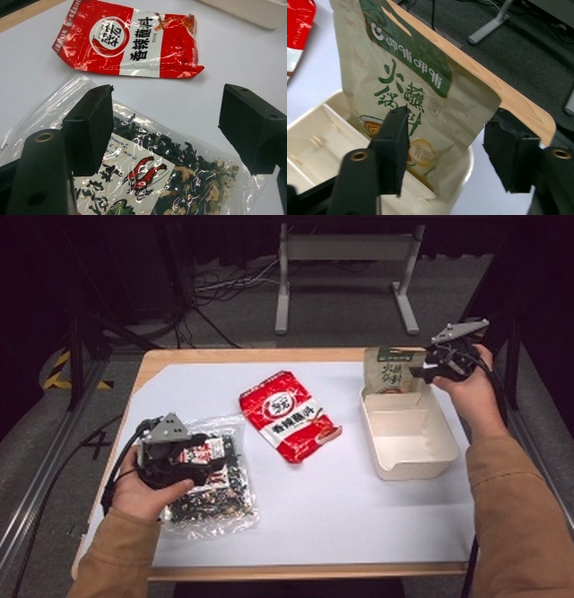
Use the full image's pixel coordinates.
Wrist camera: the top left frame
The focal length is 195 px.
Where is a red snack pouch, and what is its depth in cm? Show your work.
Location: (130, 42)
Endpoints: (60, 31), (197, 52)
Size in the image = √((197 - 60)² + (52 - 31)²) = 139 px
Real size ≈ 21.0 cm
Depth = focal length · real size / size in the image = 195 · 21.0 / 139 = 29.5 cm
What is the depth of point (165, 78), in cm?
28.5
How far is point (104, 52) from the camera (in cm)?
30.0
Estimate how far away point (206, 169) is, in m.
0.202
